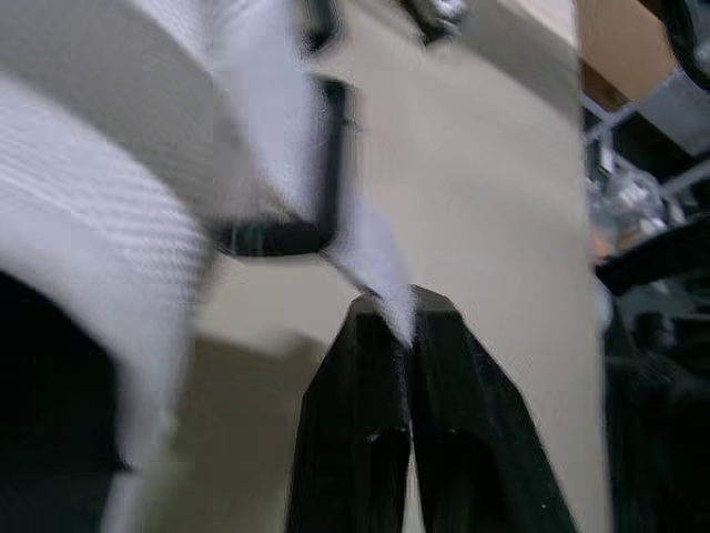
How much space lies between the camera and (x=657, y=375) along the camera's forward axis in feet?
0.90

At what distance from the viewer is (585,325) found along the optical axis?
0.18 metres

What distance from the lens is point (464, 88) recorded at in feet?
0.67

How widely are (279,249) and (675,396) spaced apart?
0.944 feet

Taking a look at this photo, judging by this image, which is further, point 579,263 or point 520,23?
point 520,23

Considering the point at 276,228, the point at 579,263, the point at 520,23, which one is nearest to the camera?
the point at 276,228

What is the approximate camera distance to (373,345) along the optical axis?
0.07 metres

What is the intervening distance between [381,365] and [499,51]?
22.7 cm

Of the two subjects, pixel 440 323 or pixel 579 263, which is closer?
pixel 440 323

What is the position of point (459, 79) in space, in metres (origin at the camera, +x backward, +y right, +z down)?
(-0.206, 0.049, -0.089)

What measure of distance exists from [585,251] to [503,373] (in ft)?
0.51

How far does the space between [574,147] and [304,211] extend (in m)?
0.22

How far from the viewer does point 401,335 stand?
0.07 metres

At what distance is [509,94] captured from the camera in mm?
223

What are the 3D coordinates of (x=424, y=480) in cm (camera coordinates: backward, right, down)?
(-6.5, 1.0, 3.2)

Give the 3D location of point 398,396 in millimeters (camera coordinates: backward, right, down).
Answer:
(-63, 6, 19)

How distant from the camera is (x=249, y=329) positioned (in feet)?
0.36

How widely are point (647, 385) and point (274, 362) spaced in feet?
0.85

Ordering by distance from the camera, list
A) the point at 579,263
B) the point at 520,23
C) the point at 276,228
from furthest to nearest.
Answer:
the point at 520,23, the point at 579,263, the point at 276,228

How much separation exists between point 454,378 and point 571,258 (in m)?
0.15

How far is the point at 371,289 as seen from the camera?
7.0 cm

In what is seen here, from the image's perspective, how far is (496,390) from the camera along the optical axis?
0.07m
